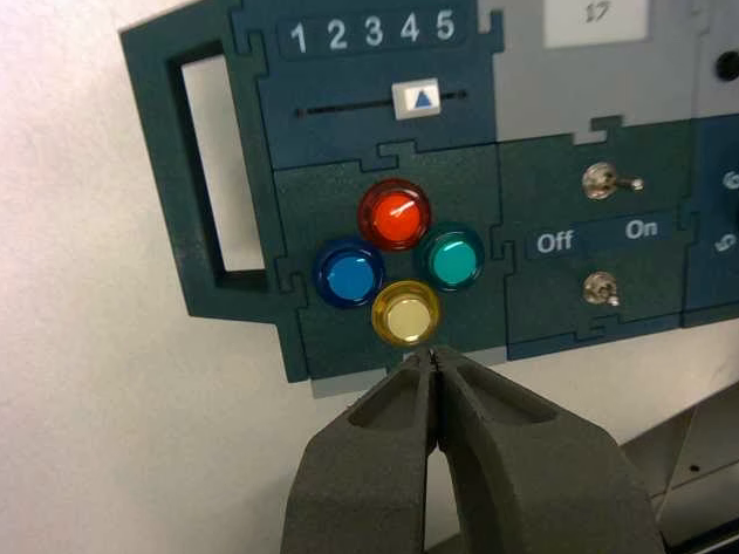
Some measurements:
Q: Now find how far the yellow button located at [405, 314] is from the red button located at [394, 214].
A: 4.6 centimetres
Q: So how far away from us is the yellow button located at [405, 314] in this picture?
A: 23.0 centimetres
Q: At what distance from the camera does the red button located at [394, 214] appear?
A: 21.7 centimetres
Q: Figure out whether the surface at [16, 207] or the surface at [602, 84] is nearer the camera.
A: the surface at [602, 84]
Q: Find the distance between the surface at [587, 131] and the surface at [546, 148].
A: 2.1 centimetres
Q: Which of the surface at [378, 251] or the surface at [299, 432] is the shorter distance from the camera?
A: the surface at [378, 251]
